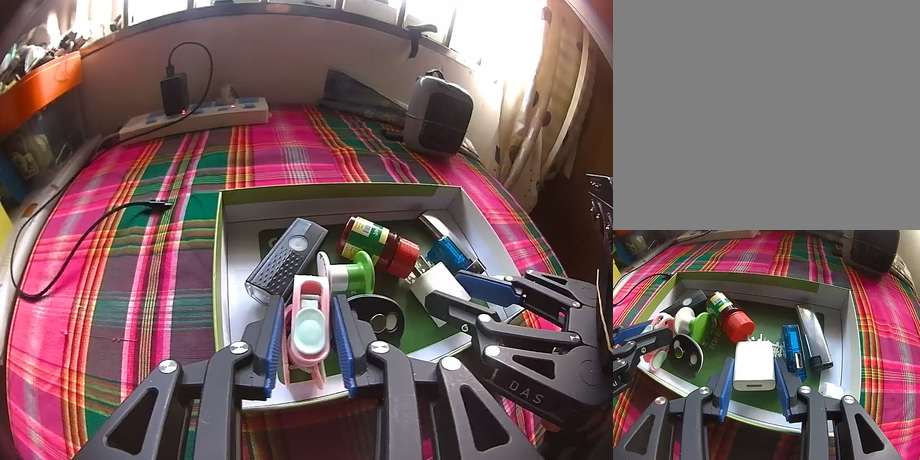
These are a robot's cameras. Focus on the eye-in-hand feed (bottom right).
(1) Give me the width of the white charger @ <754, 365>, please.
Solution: 30mm
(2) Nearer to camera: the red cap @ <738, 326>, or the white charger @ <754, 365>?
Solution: the white charger
